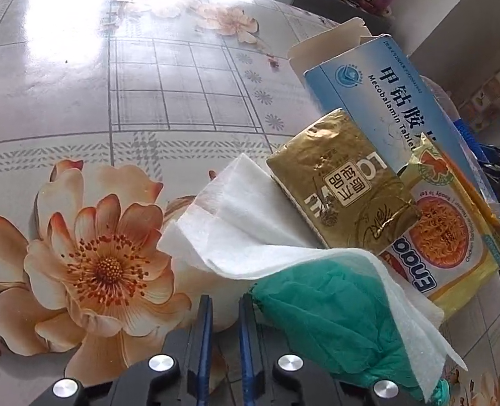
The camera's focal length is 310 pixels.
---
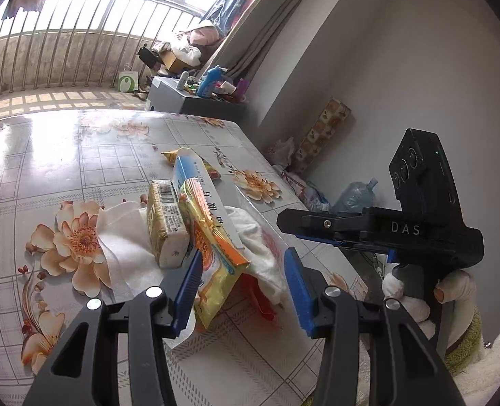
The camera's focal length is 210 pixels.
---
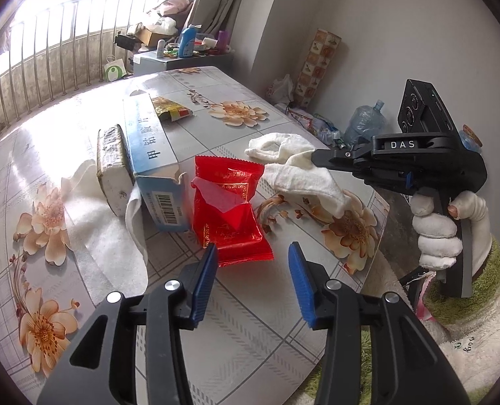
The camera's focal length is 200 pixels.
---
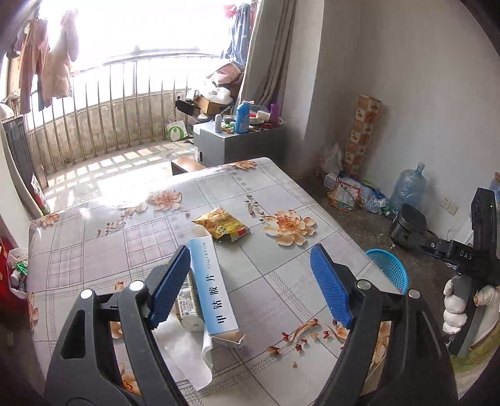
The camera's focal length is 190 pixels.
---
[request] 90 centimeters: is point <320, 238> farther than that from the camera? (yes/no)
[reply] no
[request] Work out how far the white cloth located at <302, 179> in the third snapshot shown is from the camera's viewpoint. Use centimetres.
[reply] 18.7 centimeters
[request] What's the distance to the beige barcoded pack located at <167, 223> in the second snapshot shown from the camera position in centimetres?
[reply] 16.9 centimeters
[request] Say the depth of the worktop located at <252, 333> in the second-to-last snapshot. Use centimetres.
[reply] 12.6 centimeters
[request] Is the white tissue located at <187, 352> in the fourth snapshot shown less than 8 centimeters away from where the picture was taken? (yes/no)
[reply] no
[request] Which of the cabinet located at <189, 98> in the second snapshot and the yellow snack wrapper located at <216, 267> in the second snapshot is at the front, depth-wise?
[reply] the yellow snack wrapper
